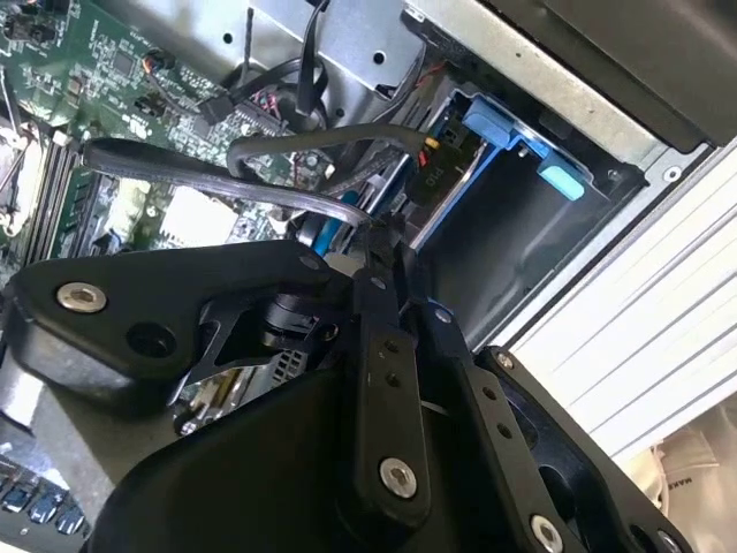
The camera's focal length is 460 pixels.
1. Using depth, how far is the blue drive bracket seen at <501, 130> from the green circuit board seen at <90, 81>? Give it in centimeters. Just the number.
27.6
